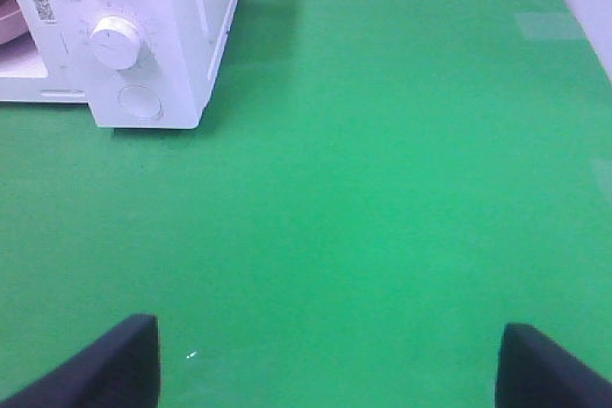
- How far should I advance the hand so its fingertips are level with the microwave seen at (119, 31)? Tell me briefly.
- Approx. 36.3 cm.
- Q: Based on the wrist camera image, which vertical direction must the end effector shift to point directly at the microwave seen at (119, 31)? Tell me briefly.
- Looks like up.
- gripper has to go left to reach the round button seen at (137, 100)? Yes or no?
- Yes
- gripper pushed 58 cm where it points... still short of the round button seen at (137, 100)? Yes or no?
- No
